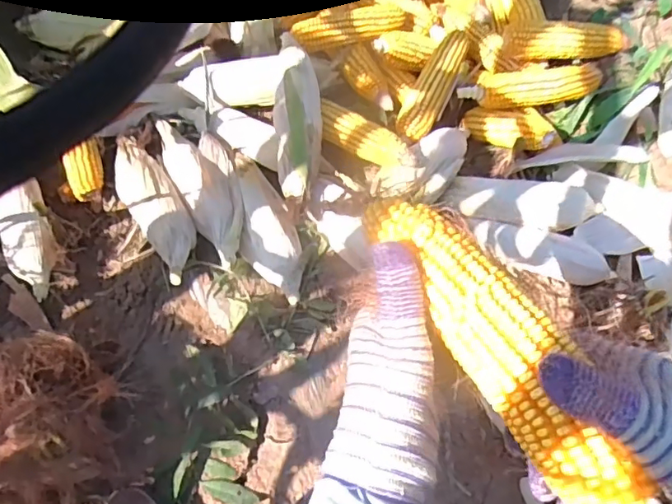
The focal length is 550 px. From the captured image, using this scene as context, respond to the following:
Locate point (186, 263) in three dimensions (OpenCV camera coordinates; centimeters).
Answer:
(-18.6, 1.4, 67.9)

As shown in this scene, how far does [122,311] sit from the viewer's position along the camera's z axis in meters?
0.688

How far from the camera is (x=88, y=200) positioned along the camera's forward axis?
724 millimetres

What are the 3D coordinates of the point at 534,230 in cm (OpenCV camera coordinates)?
(25.6, -2.8, 70.7)

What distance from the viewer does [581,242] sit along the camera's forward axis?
722mm

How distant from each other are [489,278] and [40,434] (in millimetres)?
541

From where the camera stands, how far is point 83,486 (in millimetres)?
572

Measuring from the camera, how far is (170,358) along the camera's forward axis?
0.666 meters

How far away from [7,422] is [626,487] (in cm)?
52.2

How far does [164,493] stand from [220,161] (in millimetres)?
411

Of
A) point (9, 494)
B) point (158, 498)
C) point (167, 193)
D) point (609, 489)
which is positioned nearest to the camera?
point (609, 489)

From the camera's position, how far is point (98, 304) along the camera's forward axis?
2.270ft

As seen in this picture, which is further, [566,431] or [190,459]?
[190,459]

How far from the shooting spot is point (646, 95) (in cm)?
74.2

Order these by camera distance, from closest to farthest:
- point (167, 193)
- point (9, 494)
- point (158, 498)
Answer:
point (9, 494) → point (158, 498) → point (167, 193)

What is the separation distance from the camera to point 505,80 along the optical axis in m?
0.749

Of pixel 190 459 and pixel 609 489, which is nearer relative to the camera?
pixel 609 489

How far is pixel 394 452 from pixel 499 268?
480 mm

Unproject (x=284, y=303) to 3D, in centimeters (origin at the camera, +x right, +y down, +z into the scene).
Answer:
(-6.6, 6.6, 70.2)

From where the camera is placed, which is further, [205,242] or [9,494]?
[205,242]

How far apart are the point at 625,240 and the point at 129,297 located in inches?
25.18

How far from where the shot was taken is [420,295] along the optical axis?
29.9 centimetres

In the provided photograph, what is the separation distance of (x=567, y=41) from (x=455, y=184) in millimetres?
260
